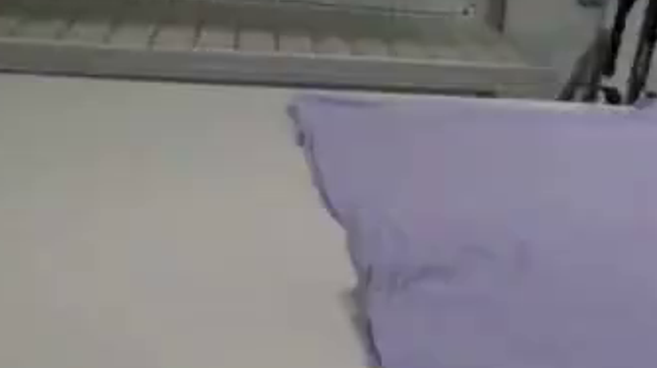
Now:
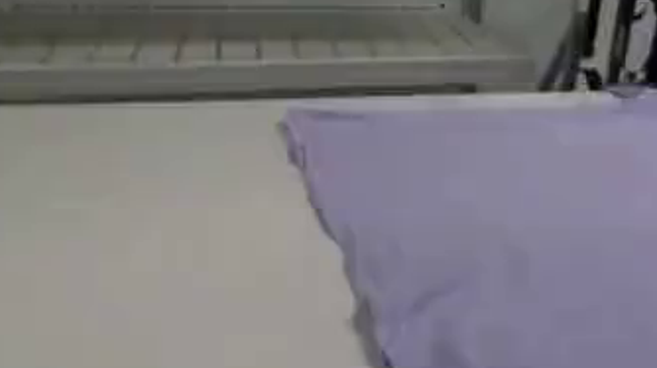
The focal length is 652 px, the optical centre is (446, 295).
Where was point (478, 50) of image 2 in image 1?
[499, 58]
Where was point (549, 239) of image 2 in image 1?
[562, 238]
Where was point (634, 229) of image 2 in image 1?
[651, 235]
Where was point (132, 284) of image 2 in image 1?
[118, 250]
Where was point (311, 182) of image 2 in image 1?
[317, 163]
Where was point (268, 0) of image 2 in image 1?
out of view
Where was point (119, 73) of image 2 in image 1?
[134, 53]
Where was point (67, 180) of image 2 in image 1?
[64, 144]
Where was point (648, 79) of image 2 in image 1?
out of view
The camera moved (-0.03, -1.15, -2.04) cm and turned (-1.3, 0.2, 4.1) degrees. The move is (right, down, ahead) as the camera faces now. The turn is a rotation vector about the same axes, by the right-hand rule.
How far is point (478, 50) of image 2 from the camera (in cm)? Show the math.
Match in image 1: (499, 58)
Lens distortion: small
With the camera's turn undone = (499, 58) rotated by (1.3, -0.2, -4.1) degrees = (479, 38)
Disparity in y = 38 - 50 = -12 px
Pixels from centre = 38 - 295 = -257 px
Depth = (focal length * move down - pixels from centre * move ahead) / disparity = (652 * (-1.15) - (-257) * (-2.04)) / (-12) = (-749.8 - 524.28) / (-12) = -1274.08 / (-12) = 106.2 cm
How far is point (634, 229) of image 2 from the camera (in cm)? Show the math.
Match in image 1: (651, 235)
Lens distortion: small
With the camera's turn undone = (651, 235) rotated by (1.3, -0.2, -4.1) degrees = (644, 206)
Disparity in y = 206 - 229 = -23 px
Pixels from centre = 206 - 295 = -89 px
Depth = (focal length * move down - pixels from centre * move ahead) / disparity = (652 * (-1.15) - (-89) * (-2.04)) / (-23) = (-749.8 - 181.56) / (-23) = -931.36 / (-23) = 40.5 cm
